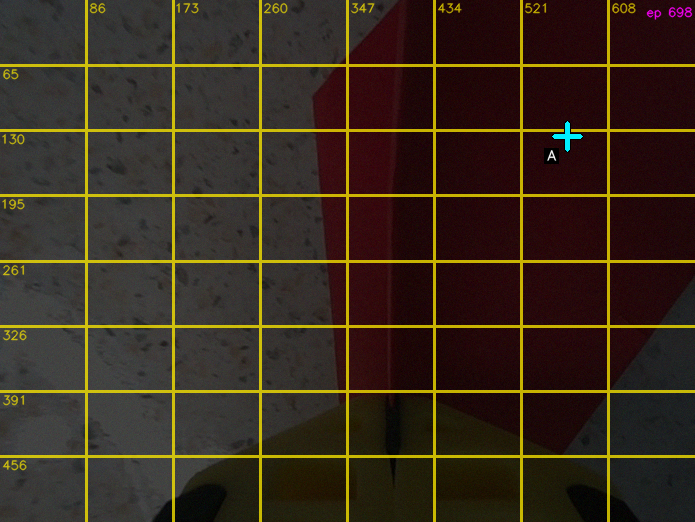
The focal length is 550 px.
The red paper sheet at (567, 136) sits 13 centimeters from the camera.
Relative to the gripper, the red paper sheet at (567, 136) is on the right.
